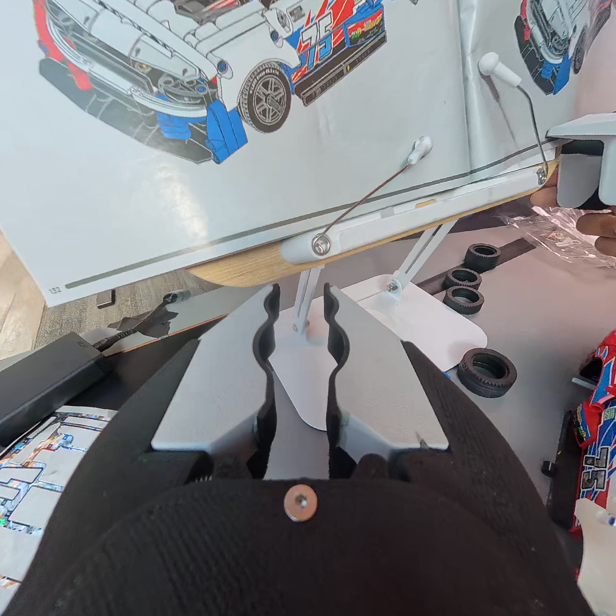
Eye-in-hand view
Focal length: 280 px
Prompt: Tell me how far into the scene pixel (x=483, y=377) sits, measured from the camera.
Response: about 25cm

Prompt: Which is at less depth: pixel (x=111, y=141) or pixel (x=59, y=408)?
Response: pixel (x=111, y=141)

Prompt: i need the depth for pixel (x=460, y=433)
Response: about 7cm

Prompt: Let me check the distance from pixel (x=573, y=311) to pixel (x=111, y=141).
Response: about 46cm

